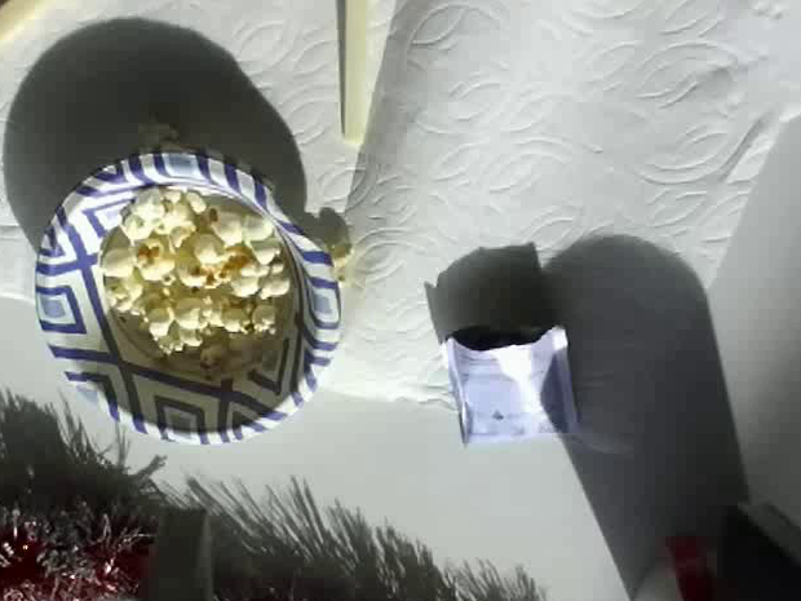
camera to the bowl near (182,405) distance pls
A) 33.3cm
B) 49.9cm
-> B) 49.9cm
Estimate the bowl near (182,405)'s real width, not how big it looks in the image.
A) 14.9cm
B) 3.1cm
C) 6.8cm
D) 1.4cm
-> A) 14.9cm
